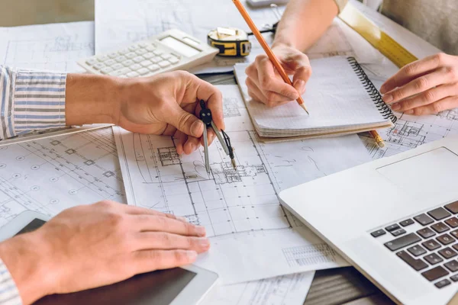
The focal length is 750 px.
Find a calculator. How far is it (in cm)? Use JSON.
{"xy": [153, 56], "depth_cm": 107.7}
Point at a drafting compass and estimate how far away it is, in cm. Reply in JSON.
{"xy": [219, 135], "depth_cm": 91.3}
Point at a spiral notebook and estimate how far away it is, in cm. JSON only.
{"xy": [324, 104], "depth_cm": 99.3}
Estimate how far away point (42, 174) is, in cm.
87.6
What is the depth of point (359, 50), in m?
1.144
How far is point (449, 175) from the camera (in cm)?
86.6
